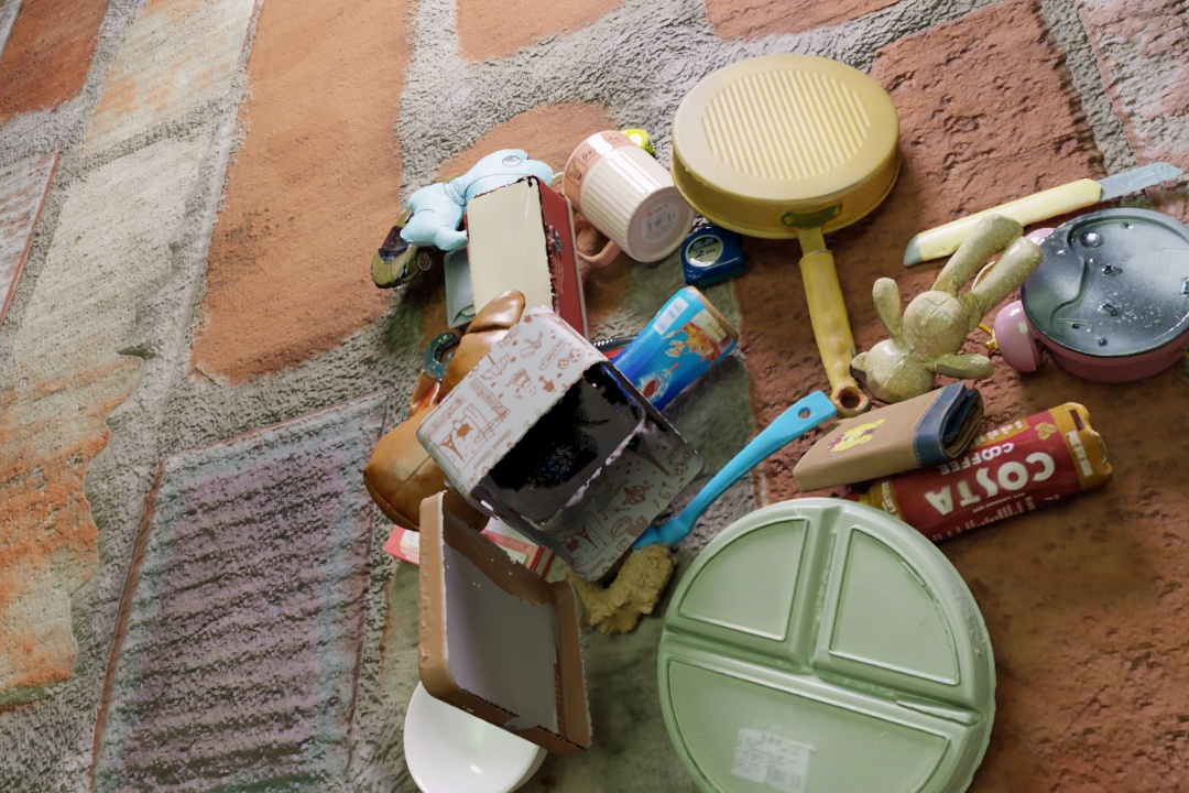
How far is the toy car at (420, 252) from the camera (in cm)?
104.1
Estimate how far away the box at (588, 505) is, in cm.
68.5
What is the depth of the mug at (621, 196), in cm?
92.9
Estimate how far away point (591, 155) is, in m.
0.980
